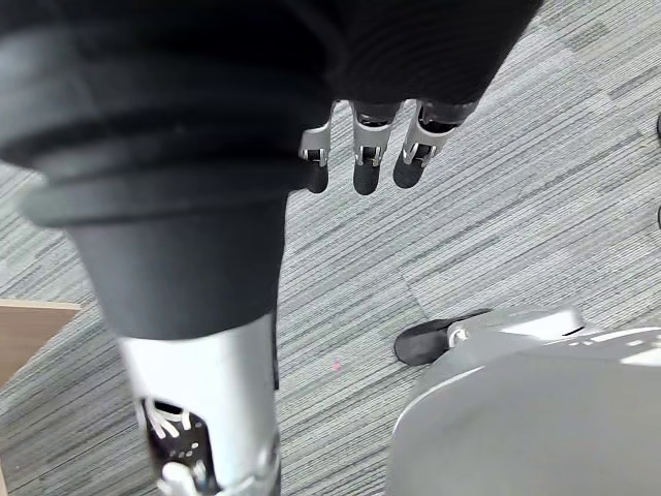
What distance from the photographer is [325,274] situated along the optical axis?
0.636 m

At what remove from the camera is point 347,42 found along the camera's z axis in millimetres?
50

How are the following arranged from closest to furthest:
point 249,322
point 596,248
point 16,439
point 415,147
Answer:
point 249,322 < point 415,147 < point 596,248 < point 16,439

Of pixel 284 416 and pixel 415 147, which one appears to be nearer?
pixel 415 147

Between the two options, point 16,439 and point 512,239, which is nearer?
point 512,239

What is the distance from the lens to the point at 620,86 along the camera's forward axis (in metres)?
0.571

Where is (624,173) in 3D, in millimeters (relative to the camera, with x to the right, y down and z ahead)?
(548, -159, 548)

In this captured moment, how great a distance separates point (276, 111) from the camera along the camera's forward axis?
0.146 ft

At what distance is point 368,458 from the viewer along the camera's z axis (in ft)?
1.858

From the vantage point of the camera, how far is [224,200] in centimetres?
4.3

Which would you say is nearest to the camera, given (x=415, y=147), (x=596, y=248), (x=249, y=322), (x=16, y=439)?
(x=249, y=322)

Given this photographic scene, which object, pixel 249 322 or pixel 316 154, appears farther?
pixel 316 154

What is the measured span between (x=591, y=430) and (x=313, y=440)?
0.570 meters

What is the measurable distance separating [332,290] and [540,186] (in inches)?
17.29

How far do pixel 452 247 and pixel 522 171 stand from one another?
195mm

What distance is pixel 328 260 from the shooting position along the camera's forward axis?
2.097ft

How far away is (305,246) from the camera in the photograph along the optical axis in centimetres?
65.6

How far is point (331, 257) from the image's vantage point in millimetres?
639

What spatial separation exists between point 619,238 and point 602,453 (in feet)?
2.021

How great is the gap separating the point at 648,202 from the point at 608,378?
632 mm

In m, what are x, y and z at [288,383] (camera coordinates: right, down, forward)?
(-0.066, 0.246, 0.621)

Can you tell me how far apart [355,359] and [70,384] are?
0.704 m

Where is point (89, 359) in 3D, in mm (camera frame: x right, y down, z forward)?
(-562, 237, 747)
